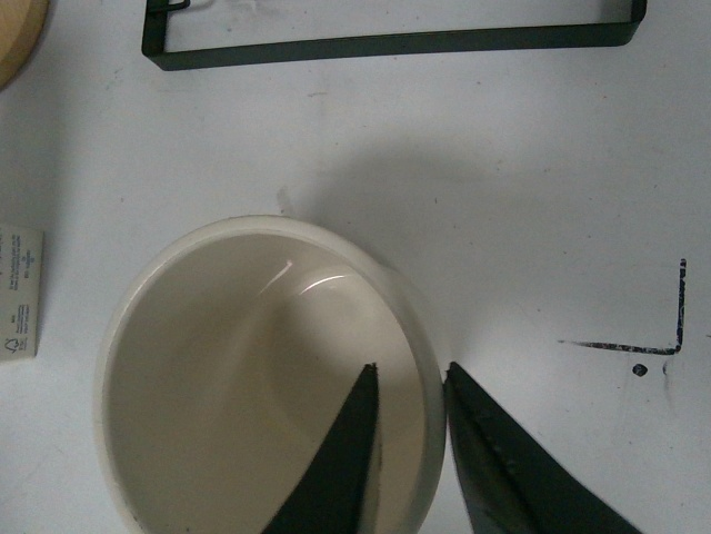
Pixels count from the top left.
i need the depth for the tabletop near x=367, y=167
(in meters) 0.198 meters
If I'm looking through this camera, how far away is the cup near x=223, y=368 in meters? 0.158 meters
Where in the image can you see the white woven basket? white woven basket not visible
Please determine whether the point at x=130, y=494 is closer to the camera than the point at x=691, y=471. yes
